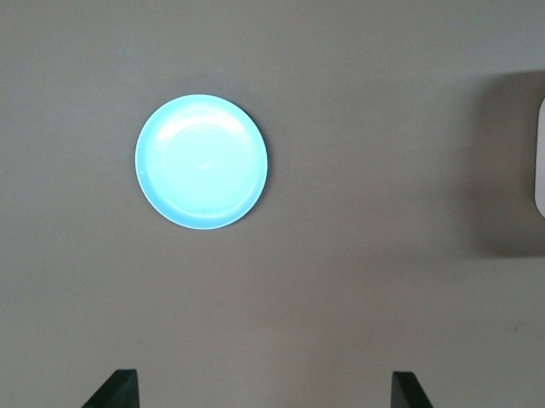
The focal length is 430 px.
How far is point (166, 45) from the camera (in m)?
0.583
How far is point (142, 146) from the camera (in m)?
0.595
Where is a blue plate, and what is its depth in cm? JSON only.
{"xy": [201, 152], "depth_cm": 60.4}
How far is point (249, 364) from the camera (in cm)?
67.3
